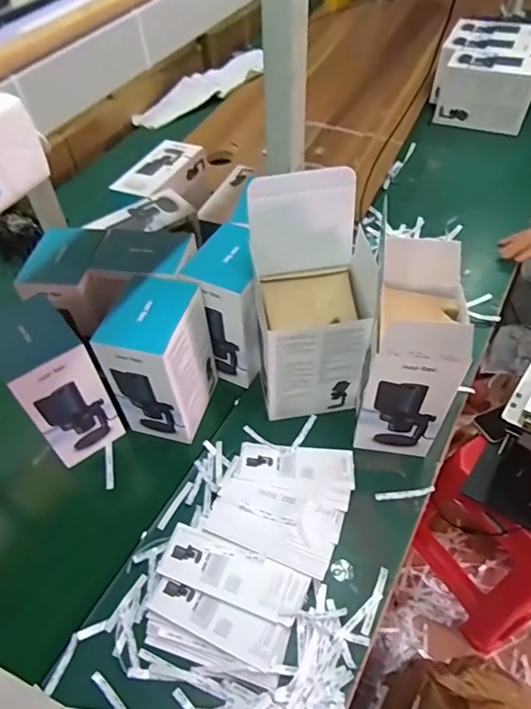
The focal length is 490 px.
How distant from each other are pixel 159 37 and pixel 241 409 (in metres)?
0.575

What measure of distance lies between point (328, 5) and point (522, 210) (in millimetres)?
1656

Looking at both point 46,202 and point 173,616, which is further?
point 46,202

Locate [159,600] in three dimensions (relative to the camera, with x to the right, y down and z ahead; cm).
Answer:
(-14.6, 33.8, 63.4)

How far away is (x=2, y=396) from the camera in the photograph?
1024 mm

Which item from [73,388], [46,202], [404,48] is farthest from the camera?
[404,48]

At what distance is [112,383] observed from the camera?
0.747 m

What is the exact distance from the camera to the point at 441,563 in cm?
127.6

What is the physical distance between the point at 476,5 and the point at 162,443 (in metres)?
2.273

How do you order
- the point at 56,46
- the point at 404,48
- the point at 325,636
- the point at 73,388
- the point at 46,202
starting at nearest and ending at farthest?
the point at 56,46 < the point at 325,636 < the point at 73,388 < the point at 46,202 < the point at 404,48

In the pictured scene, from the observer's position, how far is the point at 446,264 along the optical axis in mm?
714

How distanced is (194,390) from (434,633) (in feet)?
3.372

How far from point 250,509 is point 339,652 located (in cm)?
22.0

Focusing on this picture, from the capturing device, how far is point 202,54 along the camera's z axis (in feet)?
6.578

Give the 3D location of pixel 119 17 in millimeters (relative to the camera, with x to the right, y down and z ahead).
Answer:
(-113, -255, 385)

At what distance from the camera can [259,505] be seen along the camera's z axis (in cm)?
71.6

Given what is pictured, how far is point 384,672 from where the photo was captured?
1.205 m

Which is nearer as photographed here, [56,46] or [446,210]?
[56,46]

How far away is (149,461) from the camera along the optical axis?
114.9cm

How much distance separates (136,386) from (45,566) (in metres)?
0.679

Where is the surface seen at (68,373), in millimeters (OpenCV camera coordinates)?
(-289, 29, 692)

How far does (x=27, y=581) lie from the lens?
1.106m

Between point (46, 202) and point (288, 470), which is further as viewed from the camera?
point (46, 202)
